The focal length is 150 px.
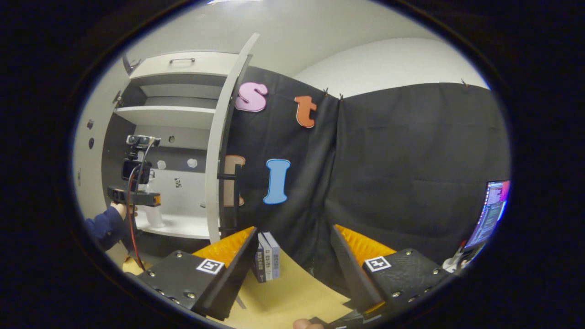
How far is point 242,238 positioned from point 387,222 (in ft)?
2.659

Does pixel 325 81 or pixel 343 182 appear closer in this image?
pixel 343 182

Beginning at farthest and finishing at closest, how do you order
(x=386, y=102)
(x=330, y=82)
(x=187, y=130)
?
(x=330, y=82), (x=386, y=102), (x=187, y=130)

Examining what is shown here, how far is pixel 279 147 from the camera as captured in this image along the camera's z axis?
81.6cm

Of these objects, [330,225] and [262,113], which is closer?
[262,113]

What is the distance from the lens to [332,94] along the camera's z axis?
3.845 feet

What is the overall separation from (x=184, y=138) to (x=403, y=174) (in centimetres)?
110.4

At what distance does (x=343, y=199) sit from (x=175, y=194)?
0.958m

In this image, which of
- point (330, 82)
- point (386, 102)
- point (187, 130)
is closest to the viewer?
point (187, 130)

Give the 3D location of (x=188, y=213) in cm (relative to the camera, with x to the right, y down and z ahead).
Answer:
(-49.4, 24.1, 52.3)

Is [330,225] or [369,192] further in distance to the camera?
[330,225]

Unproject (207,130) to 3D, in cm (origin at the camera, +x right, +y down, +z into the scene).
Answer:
(-40.2, -20.0, 57.4)

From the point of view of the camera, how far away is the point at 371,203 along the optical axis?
0.740m

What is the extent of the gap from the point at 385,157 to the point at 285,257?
34.30 inches

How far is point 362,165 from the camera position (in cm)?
83.2

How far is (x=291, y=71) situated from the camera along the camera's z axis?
165.9cm

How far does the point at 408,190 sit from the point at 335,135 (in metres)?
0.660

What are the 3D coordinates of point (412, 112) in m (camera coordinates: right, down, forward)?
(0.699, -0.370, 0.593)

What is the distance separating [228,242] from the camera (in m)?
0.105

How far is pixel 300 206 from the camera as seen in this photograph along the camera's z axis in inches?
34.99

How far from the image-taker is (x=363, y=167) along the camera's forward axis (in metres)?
0.824

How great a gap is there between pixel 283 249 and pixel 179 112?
3.341 ft

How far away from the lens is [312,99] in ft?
3.054
